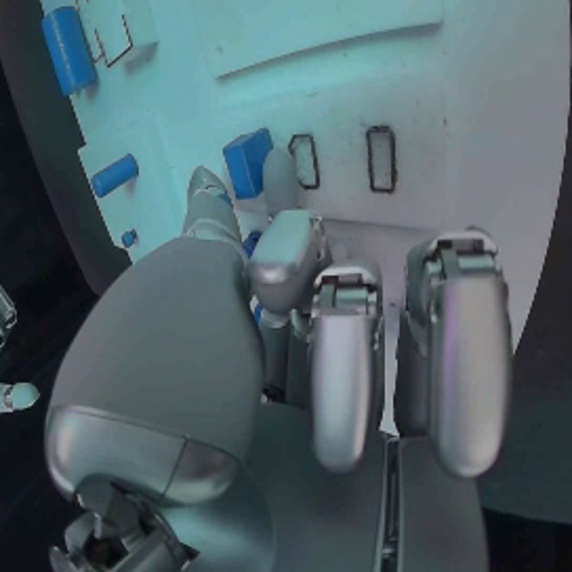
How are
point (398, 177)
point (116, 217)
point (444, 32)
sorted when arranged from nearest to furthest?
1. point (444, 32)
2. point (398, 177)
3. point (116, 217)

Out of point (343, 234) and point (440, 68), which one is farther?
point (343, 234)

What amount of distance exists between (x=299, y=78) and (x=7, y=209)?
978mm

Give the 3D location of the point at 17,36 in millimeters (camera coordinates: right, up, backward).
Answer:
(-405, 298, -234)

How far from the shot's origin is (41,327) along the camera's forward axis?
757mm

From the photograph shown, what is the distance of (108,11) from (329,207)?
0.171 meters

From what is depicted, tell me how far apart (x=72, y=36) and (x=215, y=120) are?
152mm

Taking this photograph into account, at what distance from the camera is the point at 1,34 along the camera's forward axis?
25.2 cm

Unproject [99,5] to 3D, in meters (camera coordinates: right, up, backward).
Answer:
(-0.119, 0.148, -0.122)

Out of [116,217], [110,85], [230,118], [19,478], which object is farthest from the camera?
[19,478]

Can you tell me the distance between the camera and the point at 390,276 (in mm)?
153

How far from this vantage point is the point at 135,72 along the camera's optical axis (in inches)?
6.42

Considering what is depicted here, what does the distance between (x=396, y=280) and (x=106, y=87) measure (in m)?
0.253

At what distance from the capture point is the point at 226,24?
0.111 metres

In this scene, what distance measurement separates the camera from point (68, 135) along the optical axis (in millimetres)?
285

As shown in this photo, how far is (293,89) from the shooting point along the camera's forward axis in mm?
123

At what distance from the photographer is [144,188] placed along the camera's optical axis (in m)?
0.213

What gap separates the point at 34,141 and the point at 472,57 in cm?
65.6

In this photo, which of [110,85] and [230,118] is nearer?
[230,118]

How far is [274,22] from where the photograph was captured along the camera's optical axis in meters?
0.102

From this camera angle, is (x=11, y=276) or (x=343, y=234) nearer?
(x=343, y=234)

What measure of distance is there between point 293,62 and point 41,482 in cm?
84.0

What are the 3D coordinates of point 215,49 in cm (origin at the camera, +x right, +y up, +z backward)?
(-3.3, 9.6, -12.1)
